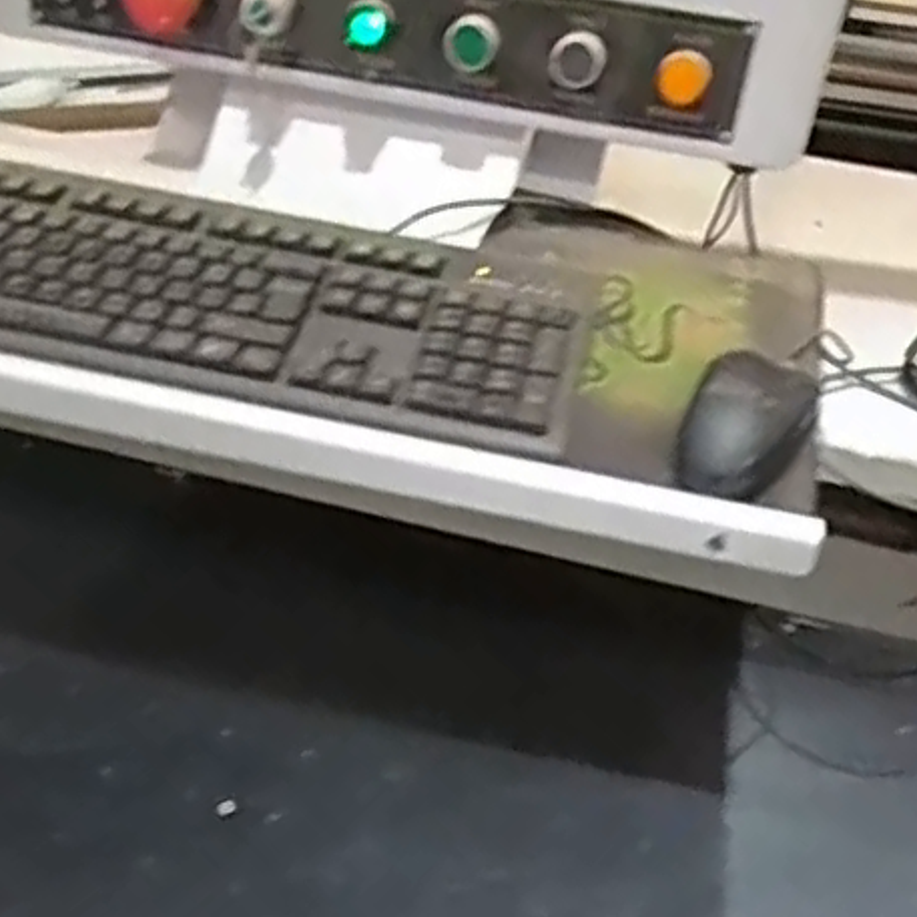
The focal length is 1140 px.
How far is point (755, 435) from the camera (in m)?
0.56
